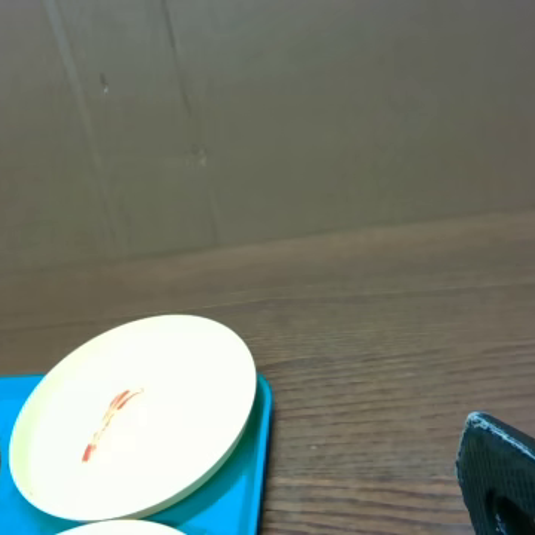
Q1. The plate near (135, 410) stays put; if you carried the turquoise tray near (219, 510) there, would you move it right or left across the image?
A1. Left.

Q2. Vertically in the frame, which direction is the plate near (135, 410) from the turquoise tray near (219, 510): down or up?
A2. Up.

